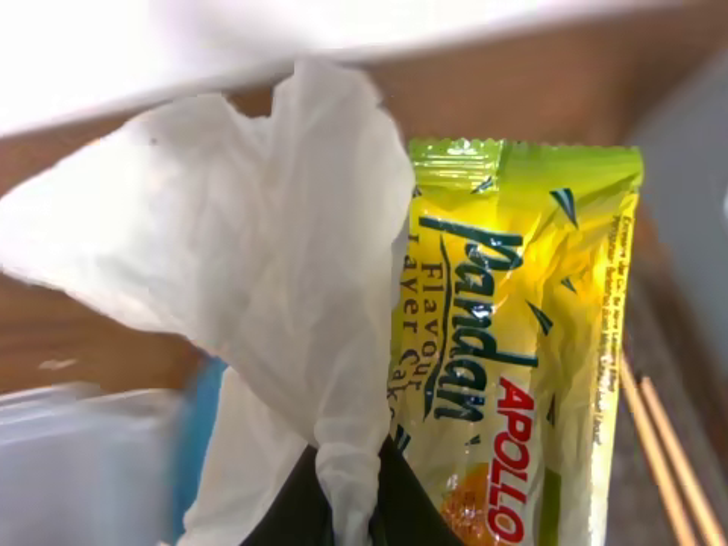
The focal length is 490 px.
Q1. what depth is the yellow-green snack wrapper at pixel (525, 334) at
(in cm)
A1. 11.1 centimetres

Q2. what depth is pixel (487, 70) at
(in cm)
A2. 37.0 centimetres

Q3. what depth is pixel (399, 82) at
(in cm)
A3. 36.4 centimetres

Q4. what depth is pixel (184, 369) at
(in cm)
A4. 30.0 centimetres

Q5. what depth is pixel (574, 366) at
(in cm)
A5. 10.9 centimetres

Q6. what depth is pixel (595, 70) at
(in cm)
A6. 37.4 centimetres

